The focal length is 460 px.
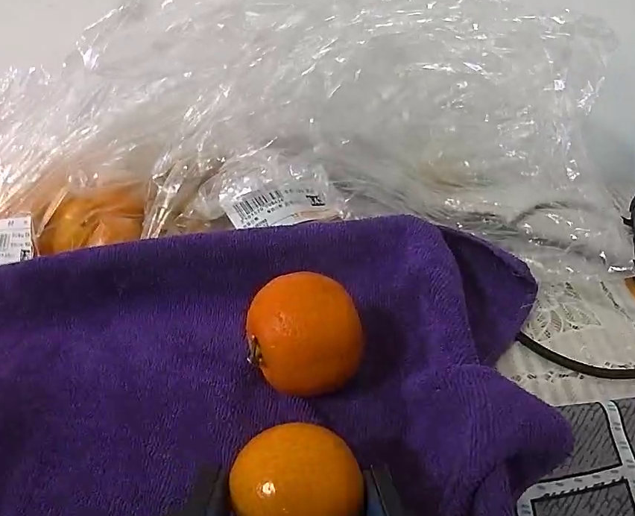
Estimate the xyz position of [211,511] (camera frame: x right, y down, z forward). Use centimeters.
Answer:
(-2.2, 5.1, 8.1)

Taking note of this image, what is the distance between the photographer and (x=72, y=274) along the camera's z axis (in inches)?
7.83

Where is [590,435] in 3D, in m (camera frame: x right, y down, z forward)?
(0.097, 0.056, 0.131)

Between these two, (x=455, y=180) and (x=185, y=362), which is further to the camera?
(x=455, y=180)

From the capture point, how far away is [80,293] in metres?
0.199

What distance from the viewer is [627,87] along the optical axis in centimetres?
28.6

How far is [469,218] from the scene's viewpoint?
240mm

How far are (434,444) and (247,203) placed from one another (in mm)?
148

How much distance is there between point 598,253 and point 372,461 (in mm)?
177

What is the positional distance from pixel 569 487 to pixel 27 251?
0.987ft

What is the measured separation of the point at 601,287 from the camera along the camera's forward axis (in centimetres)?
20.3

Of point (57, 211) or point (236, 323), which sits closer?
point (236, 323)

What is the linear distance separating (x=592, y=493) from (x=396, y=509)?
8.1cm

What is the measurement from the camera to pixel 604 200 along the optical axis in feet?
0.816

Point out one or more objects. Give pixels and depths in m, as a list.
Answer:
- loose orange [305,332]: 0.139 m

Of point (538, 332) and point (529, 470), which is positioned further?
point (538, 332)

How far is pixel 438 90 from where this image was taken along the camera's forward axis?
0.245m

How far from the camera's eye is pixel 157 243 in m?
0.197
